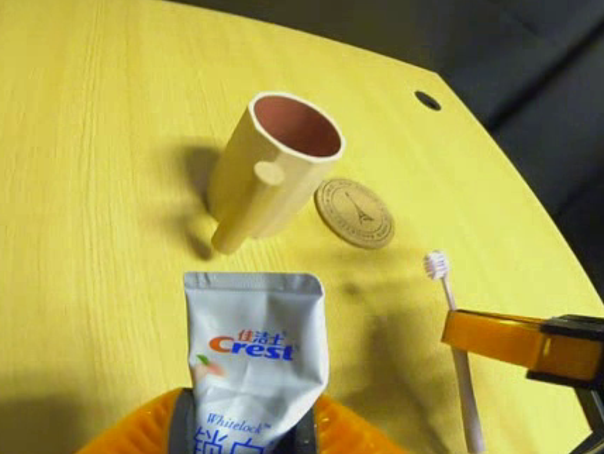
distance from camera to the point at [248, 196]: 284 millimeters.
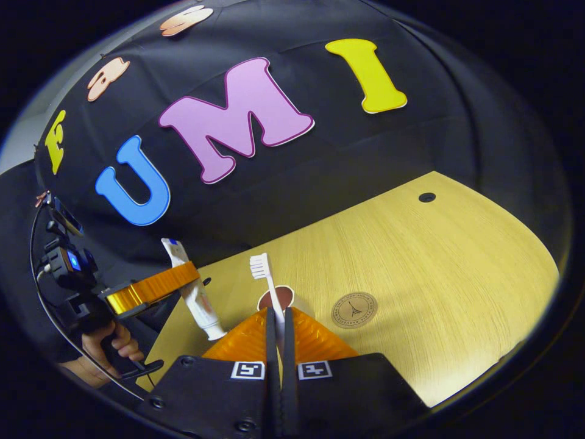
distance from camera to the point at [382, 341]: 229 millimeters.
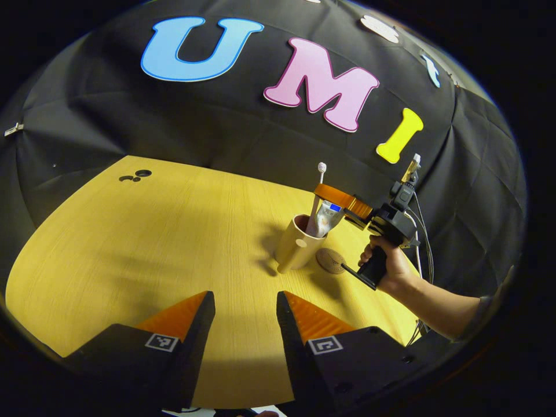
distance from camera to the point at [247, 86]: 430 millimeters.
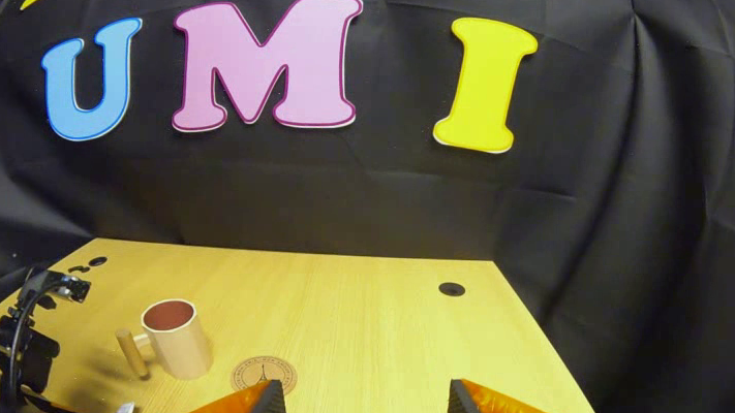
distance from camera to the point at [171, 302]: 354 millimeters.
